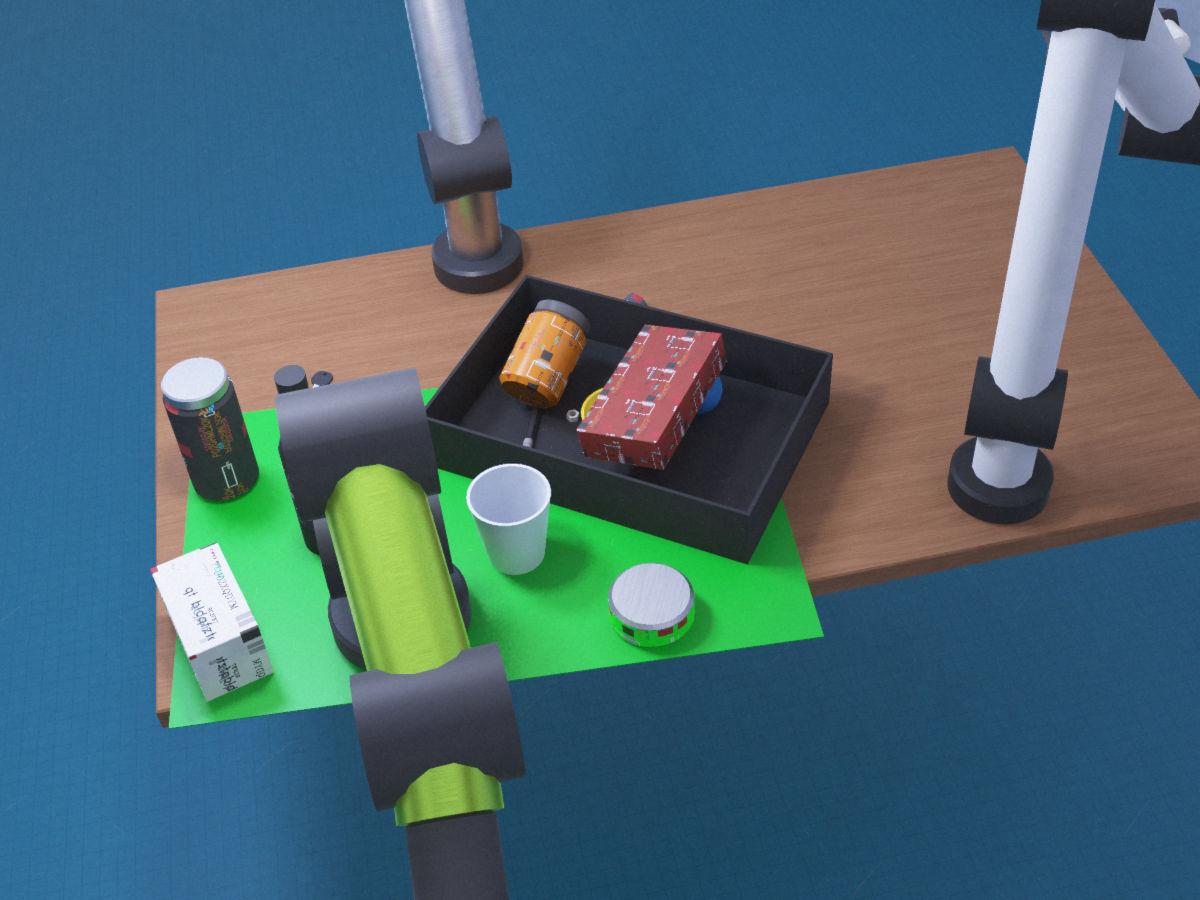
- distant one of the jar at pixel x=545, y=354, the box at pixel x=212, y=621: the jar
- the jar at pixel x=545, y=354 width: 0.07 metres
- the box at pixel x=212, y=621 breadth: 0.07 metres
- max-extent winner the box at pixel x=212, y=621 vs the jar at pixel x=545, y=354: the box
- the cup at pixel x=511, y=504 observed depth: 1.55 metres
